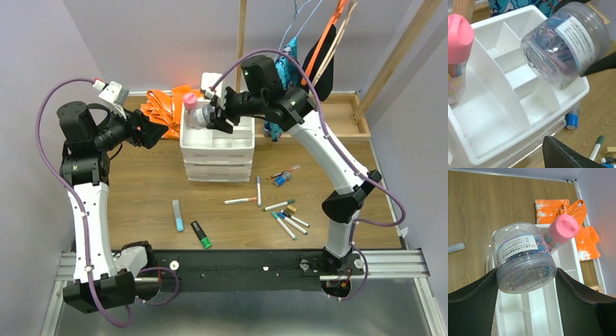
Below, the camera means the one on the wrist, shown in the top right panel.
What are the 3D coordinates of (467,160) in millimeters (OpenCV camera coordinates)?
(-75, 90, 281)

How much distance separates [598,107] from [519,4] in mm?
385

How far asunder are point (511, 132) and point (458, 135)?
9.2 cm

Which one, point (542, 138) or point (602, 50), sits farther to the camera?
point (542, 138)

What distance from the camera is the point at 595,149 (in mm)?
634

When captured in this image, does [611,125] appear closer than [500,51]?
No

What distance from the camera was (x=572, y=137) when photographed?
25.14 inches

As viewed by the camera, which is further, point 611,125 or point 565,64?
point 611,125

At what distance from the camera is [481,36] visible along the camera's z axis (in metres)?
0.38

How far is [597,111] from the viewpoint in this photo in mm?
722

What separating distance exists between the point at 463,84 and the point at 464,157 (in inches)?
3.63

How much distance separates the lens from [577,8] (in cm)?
22.6

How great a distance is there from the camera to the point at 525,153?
0.48m

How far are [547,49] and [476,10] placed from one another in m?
0.57

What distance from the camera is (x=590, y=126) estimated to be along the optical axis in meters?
0.68

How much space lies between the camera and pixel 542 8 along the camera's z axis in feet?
1.59

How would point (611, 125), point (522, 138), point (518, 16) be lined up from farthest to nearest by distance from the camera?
1. point (611, 125)
2. point (518, 16)
3. point (522, 138)

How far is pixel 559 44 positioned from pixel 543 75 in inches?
1.41

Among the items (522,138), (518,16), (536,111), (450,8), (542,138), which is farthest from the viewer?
(450,8)

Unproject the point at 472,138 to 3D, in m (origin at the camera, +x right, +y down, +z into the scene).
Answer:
(-0.079, 0.071, 0.320)

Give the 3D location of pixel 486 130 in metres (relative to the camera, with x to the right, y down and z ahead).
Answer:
(-0.062, 0.063, 0.335)

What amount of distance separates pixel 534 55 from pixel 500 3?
0.35 metres

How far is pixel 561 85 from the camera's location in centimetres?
23.6
